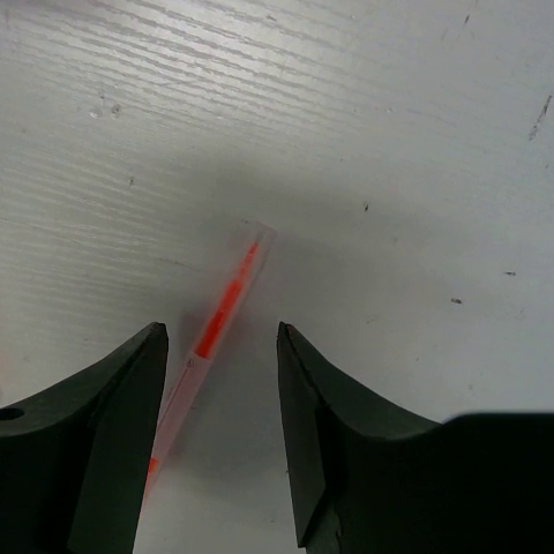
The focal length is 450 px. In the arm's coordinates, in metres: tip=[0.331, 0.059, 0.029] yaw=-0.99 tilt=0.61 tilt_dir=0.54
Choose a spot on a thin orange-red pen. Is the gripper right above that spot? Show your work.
Thin orange-red pen: at (217, 323)
Where the gripper would land: (222, 312)
Error right in the image ≈ -0.002 m
Error up in the image ≈ -0.005 m
Image right, in the arm's axes = (cos(yaw), sin(yaw)) = (cos(-0.99), sin(-0.99)) = (0.549, -0.836)
Image up, in the arm's axes = (-sin(yaw), cos(yaw)) = (0.836, 0.549)
Move = error right × image right + error up × image up = -0.002 × (0.549, -0.836) + (-0.005) × (0.836, 0.549) = (-0.005, -0.001) m
Target = tip + move = (0.331, 0.059) + (-0.005, -0.001) = (0.326, 0.058) m
Distance to move = √((-0.005)² + (-0.001)²) = 0.005 m
Lined up (within 0.02 m)? 0.005 < 0.02, so yes
